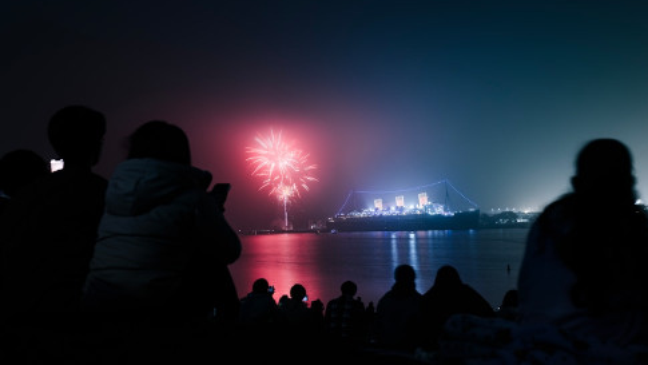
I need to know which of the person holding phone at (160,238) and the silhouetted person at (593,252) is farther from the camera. The person holding phone
